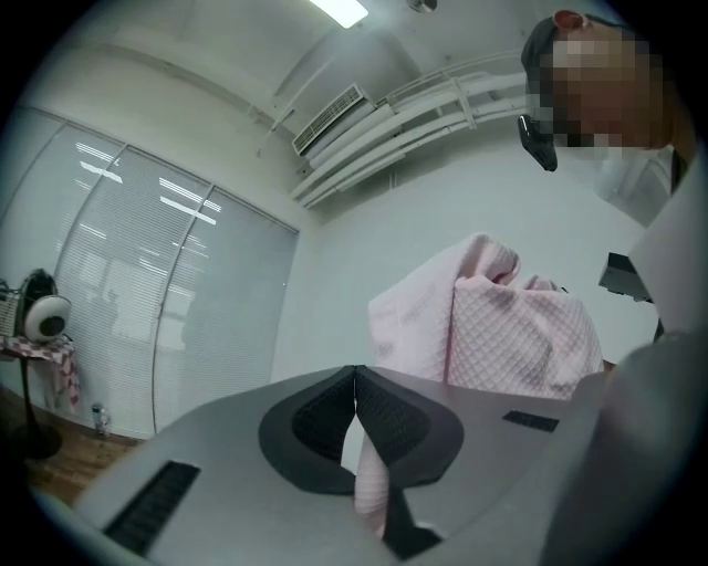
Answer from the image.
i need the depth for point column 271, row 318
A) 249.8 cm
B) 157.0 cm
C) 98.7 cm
B
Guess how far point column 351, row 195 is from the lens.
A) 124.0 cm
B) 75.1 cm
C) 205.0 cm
C
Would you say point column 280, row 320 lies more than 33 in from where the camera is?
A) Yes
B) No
A
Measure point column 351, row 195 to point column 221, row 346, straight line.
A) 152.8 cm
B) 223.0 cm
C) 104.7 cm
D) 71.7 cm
B
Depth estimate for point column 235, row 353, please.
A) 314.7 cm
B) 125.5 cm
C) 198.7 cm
B
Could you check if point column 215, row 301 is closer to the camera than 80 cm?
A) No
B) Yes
A
